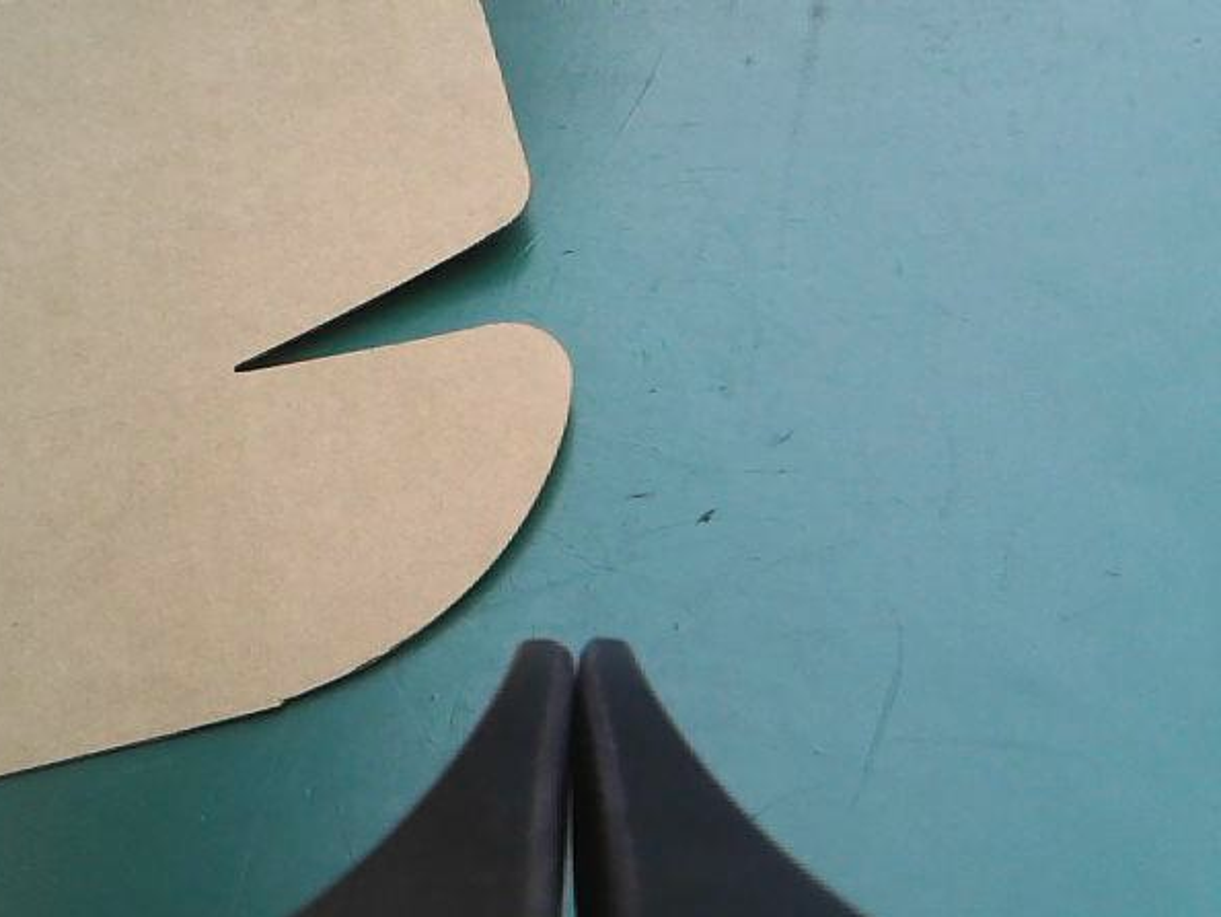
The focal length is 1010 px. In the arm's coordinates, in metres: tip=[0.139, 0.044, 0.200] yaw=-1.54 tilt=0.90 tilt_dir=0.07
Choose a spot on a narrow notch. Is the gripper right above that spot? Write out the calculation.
Narrow notch: pixel (319, 356)
Spot straight below the gripper: (585, 869)
Gap right in the image ≈ -0.080 m
Gap up in the image ≈ 0.140 m
Image right, in the arm's axes = (cos(yaw), sin(yaw)) = (cos(-1.54), sin(-1.54)) = (0.031, -1.000)
Image up, in the arm's axes = (-sin(yaw), cos(yaw)) = (1.000, 0.031)
Move = gap right * image right + gap up * image up = -0.080 * (0.031, -1.000) + 0.140 * (1.000, 0.031) = (0.138, 0.084) m
Goal = tip + move = (0.139, 0.044) + (0.138, 0.084) = (0.277, 0.128) m
Length of the move = sqrt(0.138^2 + 0.084^2) = 0.162 m
Lined up (within 0.02 m)? 0.162 >= 0.02, so no
